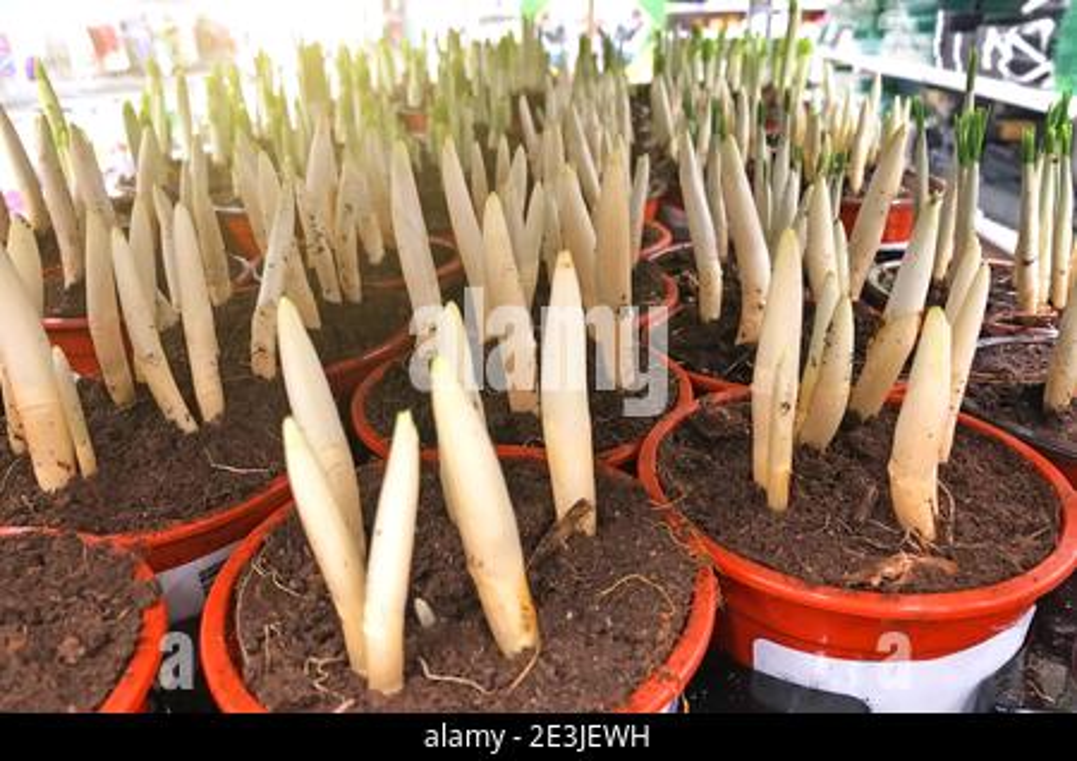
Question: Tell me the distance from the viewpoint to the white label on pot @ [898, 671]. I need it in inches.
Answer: I'd say 14.7 in.

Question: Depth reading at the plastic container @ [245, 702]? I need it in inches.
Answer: Maybe 12.9 in.

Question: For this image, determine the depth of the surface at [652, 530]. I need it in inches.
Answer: Estimated at 14.9 in.

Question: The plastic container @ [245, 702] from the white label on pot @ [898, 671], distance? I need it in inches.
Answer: Straight line: 6.9 in.

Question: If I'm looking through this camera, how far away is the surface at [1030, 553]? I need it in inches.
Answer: 14.8 in from the camera.

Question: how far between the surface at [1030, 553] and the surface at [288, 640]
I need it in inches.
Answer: It's about 8.0 in.

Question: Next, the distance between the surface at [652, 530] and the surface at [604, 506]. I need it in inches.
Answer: Around 0.7 in, point to point.

